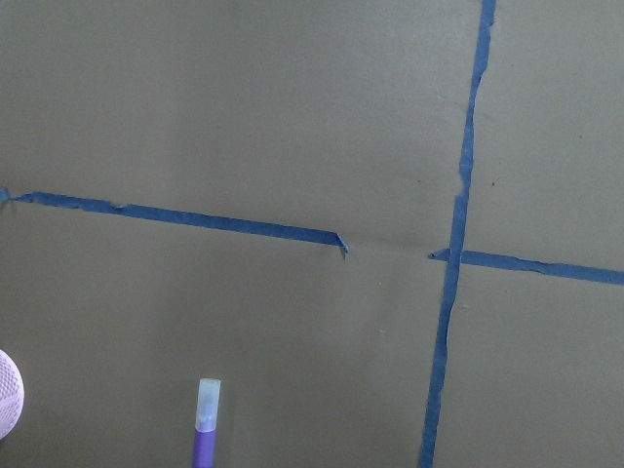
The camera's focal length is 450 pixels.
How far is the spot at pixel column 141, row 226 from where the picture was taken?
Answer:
14.0 in
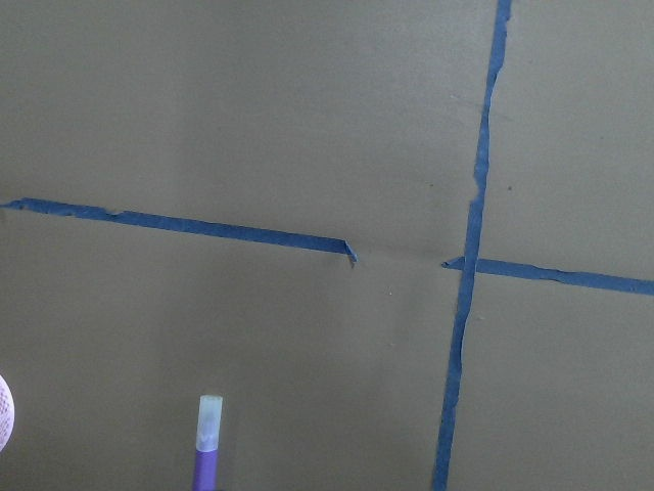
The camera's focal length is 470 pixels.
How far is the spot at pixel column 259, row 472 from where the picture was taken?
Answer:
13.3 in
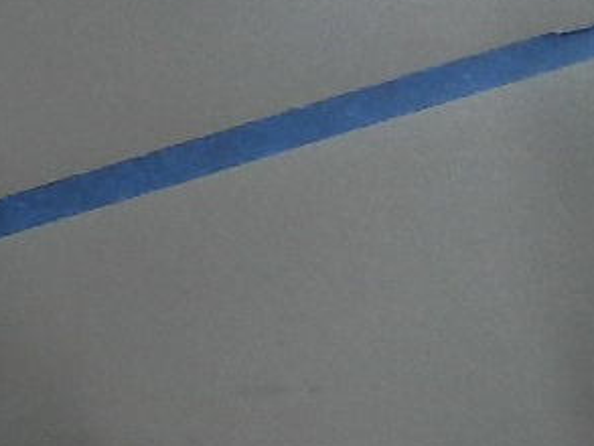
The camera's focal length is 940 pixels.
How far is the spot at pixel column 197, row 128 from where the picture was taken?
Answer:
9.9 in
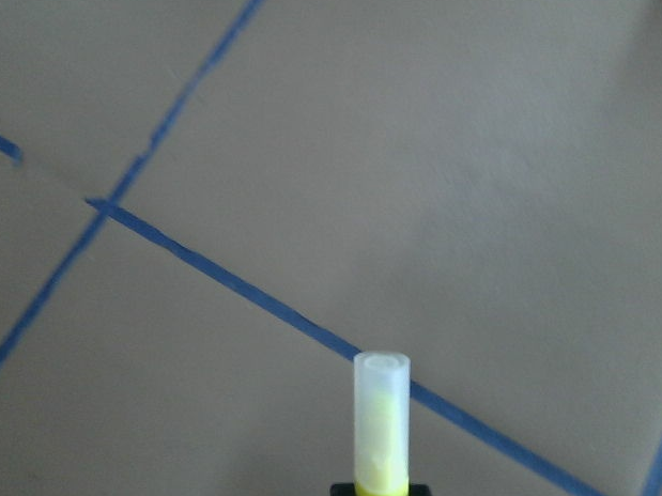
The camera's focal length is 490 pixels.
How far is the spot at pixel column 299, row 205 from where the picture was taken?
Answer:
14.2 in
